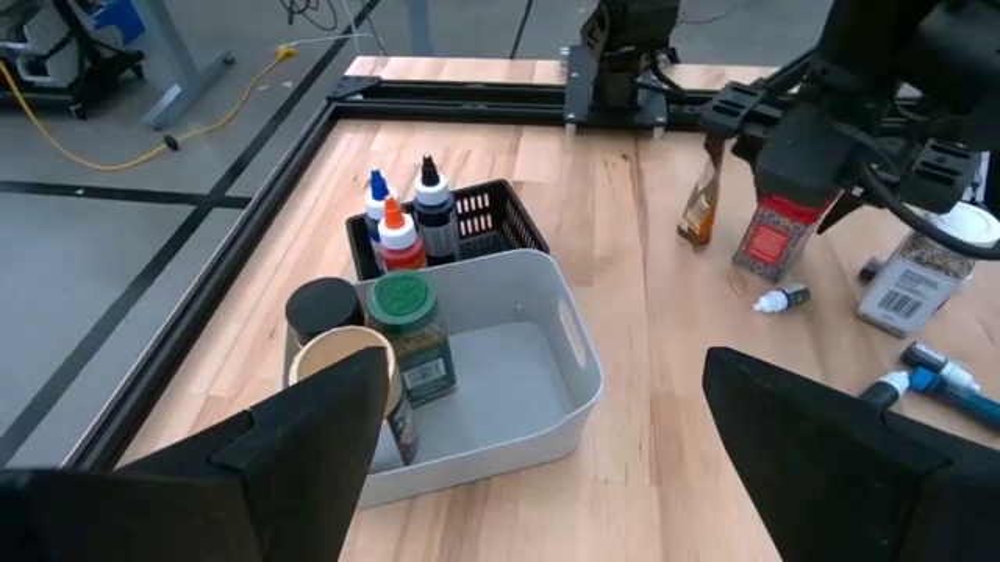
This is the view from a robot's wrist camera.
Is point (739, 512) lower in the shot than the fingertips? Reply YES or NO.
YES

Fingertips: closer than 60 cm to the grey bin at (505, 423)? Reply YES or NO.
YES

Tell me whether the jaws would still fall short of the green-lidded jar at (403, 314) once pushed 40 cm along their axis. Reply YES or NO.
NO

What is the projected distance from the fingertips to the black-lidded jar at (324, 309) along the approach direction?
18 cm

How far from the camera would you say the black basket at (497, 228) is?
51 cm

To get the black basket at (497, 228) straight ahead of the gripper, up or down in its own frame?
down

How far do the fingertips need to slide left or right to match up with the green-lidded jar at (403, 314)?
left 7 cm

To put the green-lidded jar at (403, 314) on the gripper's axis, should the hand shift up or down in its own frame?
down

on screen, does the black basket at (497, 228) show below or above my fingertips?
above

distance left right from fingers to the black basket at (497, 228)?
left 2 cm

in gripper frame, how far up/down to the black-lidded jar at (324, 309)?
down 6 cm

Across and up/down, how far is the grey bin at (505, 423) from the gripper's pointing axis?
left 1 cm, down 17 cm

